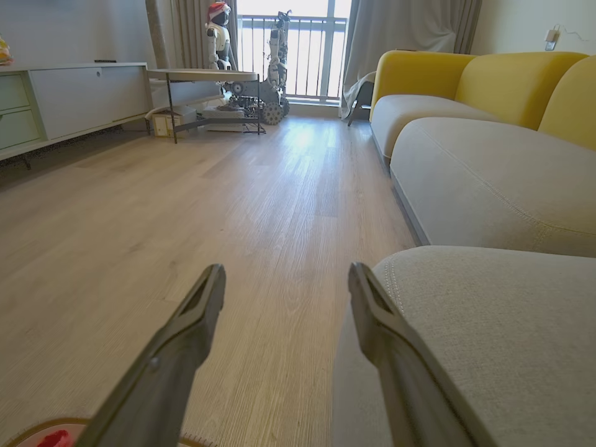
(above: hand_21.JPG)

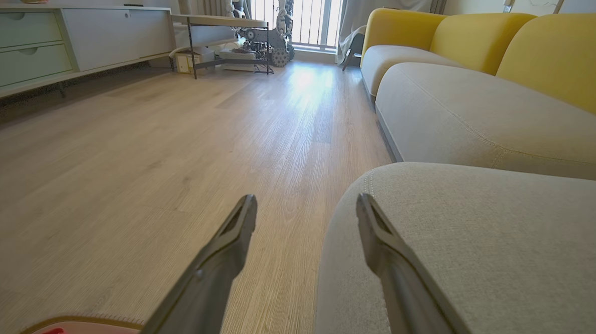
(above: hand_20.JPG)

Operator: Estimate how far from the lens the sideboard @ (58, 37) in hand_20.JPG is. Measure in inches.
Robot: 49.8 in.
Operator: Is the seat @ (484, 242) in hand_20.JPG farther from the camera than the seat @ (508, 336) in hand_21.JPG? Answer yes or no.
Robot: No.
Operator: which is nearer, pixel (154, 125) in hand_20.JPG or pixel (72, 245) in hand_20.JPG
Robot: Pixel (72, 245) in hand_20.JPG.
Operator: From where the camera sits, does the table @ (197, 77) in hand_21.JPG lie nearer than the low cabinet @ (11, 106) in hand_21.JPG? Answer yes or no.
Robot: No.
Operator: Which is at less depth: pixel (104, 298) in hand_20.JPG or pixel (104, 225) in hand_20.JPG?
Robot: Pixel (104, 298) in hand_20.JPG.
